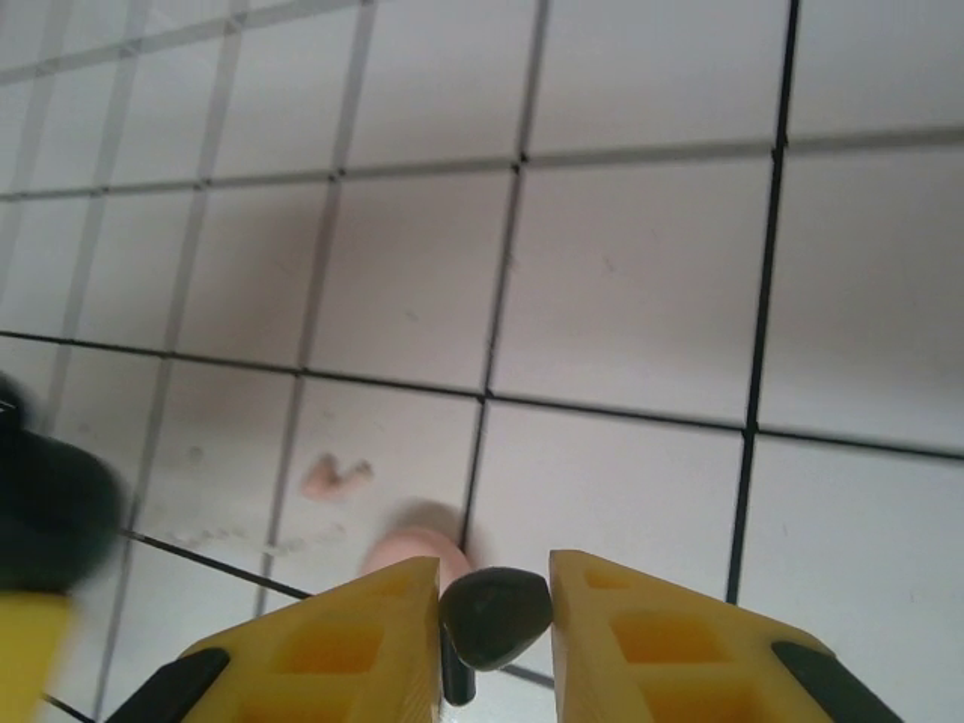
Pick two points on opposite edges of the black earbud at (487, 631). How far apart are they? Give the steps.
True size ≈ 1.6 cm
Edges: (448, 587), (512, 659)
Apparent size = √((512 − 448)² + (659 − 587)²) = 96 px
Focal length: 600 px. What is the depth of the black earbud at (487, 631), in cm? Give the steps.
Distance = focal length × true size / apparent size = 600 × 1.6 / 96 = 10.0 cm
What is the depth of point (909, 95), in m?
0.193
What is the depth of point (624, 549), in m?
0.211
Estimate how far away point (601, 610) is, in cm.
7.0
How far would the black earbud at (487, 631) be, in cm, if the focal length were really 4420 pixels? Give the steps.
Distance = focal length × true size / apparent size = 4420 × 1.6 / 96 = 73.7 cm
